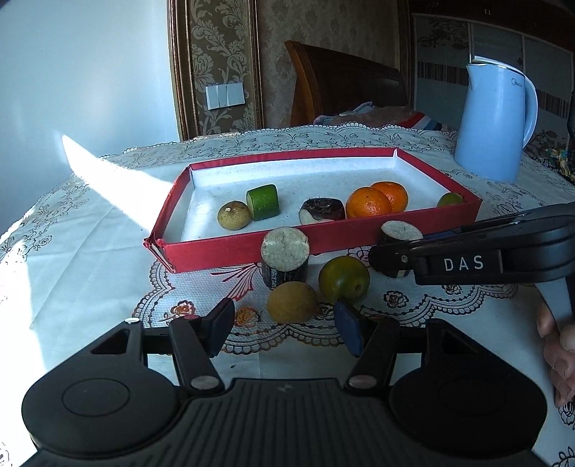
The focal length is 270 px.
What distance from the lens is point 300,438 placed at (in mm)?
42

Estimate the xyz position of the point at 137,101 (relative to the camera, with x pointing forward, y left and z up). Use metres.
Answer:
(0.692, 0.472, 0.443)

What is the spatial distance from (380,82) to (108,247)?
2.206 meters

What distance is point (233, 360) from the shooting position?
0.143 metres

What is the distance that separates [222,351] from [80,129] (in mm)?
840

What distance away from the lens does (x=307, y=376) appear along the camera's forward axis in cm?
13.3

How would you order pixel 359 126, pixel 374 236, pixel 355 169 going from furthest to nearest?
pixel 359 126 > pixel 355 169 > pixel 374 236

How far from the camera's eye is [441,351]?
0.218ft

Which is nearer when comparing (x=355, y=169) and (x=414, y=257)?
(x=414, y=257)

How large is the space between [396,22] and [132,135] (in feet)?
9.079

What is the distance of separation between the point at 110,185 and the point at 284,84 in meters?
1.039

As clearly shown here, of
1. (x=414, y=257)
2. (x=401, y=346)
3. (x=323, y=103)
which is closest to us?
(x=401, y=346)

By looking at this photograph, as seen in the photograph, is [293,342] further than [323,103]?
No

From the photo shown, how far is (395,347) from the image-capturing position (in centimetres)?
7.6

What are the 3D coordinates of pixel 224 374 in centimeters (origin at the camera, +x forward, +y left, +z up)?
(13.5, 3.3, -7.6)

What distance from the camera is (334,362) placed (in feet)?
0.457

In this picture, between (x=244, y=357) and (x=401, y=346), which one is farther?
(x=244, y=357)

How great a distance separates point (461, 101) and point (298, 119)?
281.6 cm

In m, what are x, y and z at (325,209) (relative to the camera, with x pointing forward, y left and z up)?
(0.235, -0.036, 0.026)

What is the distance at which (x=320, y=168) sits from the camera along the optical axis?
0.370 meters

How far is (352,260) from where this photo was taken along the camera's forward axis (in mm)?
172

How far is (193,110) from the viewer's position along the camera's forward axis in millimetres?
808

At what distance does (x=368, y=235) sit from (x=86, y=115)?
0.858 meters
